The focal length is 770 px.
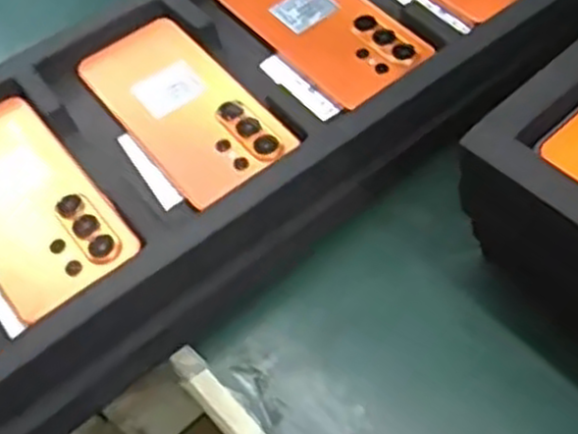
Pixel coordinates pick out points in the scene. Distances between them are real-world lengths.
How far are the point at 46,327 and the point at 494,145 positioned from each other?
0.825ft

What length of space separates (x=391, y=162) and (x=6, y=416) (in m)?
0.268

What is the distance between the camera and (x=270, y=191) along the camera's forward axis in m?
0.452

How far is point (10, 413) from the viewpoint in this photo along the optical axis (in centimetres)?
41.3

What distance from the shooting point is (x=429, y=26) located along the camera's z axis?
513mm

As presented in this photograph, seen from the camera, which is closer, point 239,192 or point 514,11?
point 239,192

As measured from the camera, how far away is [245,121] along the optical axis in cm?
49.3

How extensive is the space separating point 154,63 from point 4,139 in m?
0.111

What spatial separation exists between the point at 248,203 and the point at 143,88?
13.7 cm

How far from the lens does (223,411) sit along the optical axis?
43.8 centimetres

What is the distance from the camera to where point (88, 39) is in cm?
55.8

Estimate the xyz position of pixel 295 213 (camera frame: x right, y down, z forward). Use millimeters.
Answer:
(4, -2, 465)

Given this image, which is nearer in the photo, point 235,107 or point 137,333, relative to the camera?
point 137,333

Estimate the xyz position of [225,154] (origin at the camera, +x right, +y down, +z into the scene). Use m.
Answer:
(-0.039, -0.039, 0.484)

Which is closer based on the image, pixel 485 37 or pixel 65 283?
pixel 65 283

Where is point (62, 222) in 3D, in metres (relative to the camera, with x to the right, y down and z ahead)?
(-0.135, 0.003, 0.469)

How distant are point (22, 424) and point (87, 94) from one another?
0.747 ft

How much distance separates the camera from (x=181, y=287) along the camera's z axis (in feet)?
1.444

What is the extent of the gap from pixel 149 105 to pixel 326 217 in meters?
0.143

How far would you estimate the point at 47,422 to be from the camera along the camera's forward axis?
425mm

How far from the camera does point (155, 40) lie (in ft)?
1.810
